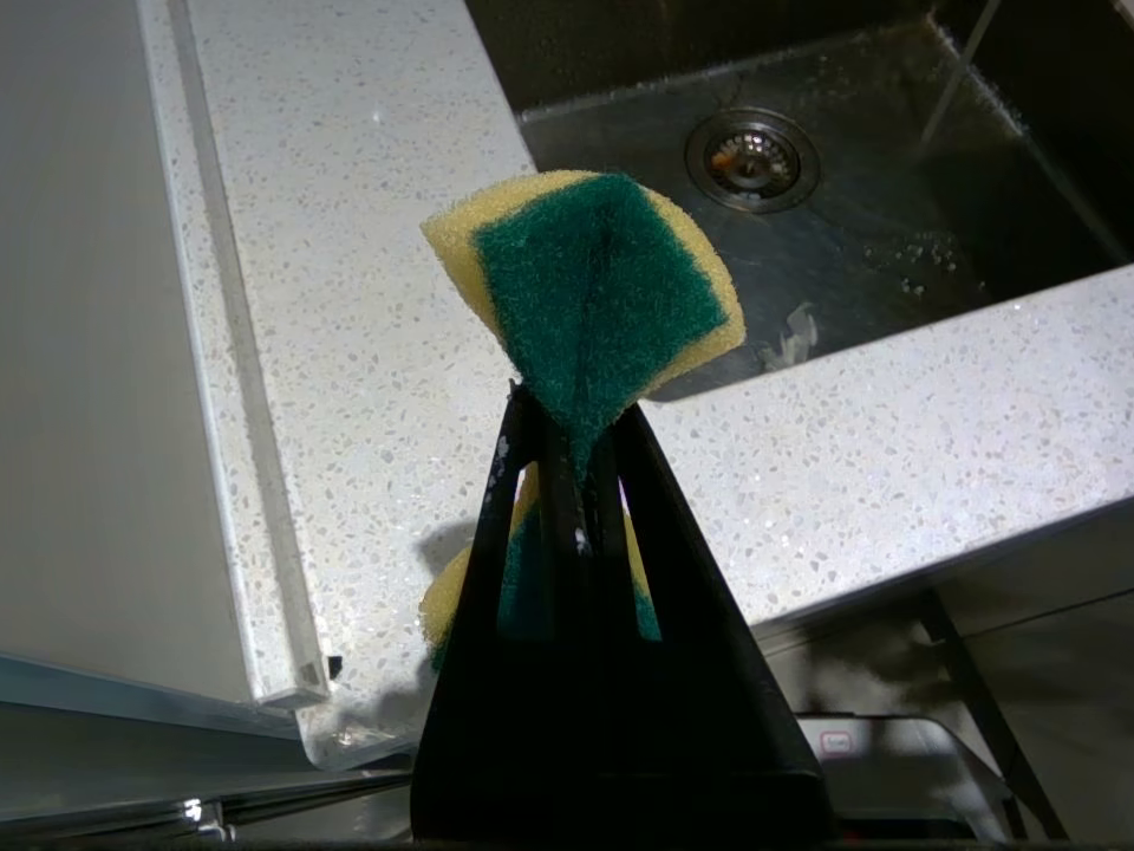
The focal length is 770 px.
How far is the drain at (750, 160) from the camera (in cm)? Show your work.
Real span ≈ 11.0 cm
Edges: (686, 160), (816, 160)
Span in pixels = 816 − 686 = 130 px
Distance from the camera = focal length × real span / span in pixels = 770 × 11.0 / 130 = 65.2 cm
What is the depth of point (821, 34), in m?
0.695
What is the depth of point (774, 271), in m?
0.602
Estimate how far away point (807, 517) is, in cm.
27.9
